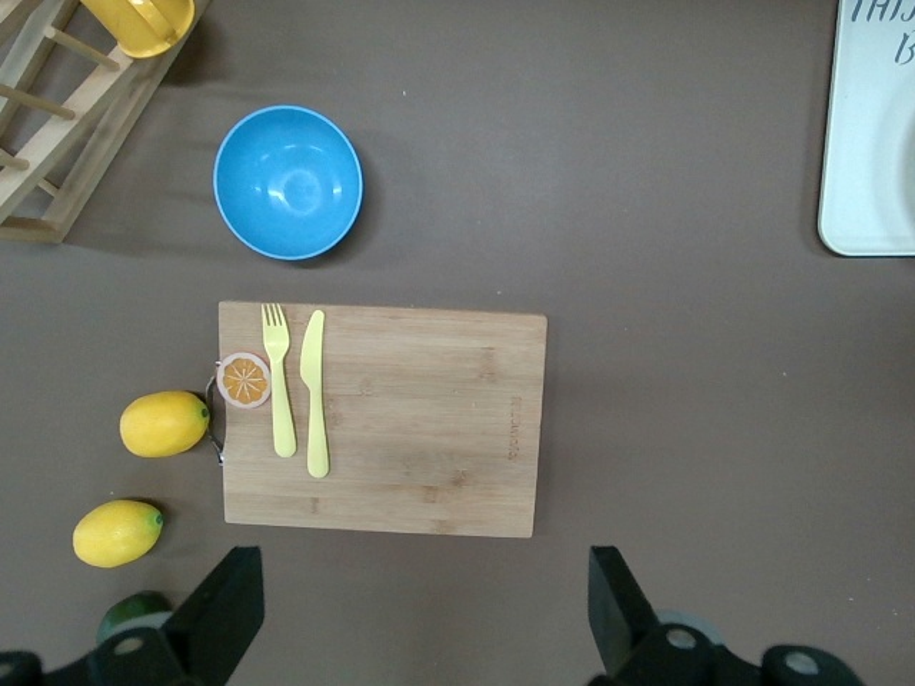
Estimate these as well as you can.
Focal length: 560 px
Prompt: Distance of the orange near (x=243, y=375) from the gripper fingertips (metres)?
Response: Roughly 0.448 m

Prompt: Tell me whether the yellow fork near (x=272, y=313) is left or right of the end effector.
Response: Left

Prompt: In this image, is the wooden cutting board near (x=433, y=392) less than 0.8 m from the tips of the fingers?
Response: Yes

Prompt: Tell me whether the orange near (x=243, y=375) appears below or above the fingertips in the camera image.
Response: Above

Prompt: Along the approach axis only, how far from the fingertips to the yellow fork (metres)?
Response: Roughly 0.392 m

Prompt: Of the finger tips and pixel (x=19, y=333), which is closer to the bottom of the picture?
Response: The finger tips

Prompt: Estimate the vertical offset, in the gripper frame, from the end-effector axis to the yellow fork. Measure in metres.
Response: 0.063 m up

